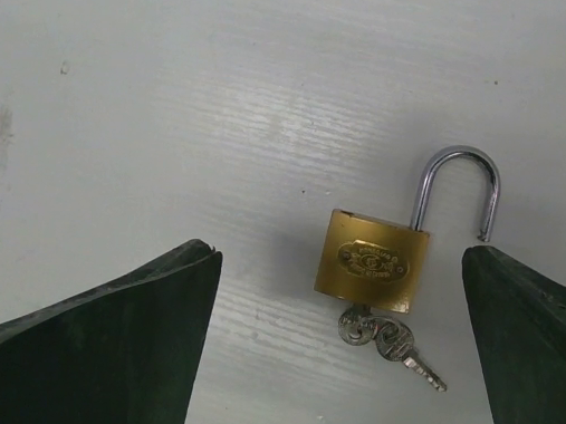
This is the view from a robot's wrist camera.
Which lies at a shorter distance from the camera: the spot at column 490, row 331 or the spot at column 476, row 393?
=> spot at column 490, row 331
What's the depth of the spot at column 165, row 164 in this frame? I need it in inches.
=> 7.8
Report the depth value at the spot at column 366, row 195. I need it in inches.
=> 7.2
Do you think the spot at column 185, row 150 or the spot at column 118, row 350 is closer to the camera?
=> spot at column 118, row 350
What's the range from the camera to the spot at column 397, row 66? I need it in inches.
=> 6.8
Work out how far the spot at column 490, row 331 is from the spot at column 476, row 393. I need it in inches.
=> 3.1
